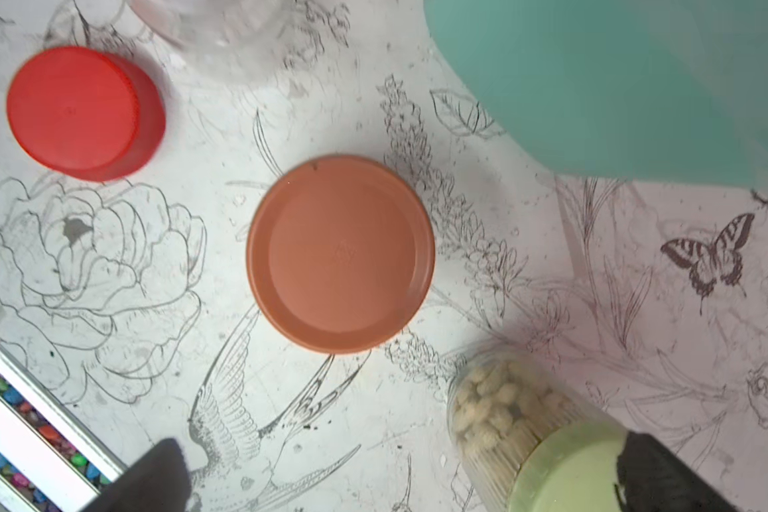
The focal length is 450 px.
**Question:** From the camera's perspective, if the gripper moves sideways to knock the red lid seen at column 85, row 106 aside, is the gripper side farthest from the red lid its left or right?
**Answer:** right

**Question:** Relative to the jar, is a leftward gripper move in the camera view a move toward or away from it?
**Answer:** away from

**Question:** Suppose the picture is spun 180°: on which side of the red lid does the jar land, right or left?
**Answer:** left

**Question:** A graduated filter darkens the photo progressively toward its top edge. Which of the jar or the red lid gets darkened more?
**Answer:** the red lid

